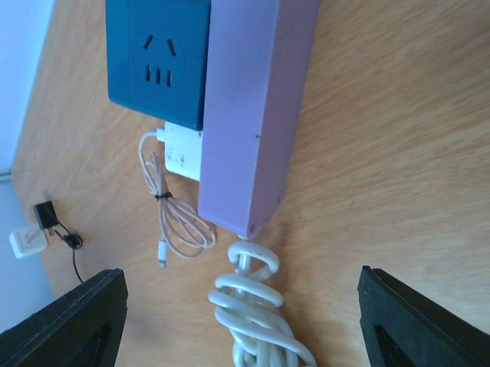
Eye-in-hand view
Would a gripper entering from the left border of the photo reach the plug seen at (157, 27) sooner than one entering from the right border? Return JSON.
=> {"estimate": "yes"}
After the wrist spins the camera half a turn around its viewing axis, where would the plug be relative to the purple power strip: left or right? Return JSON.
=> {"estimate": "right"}
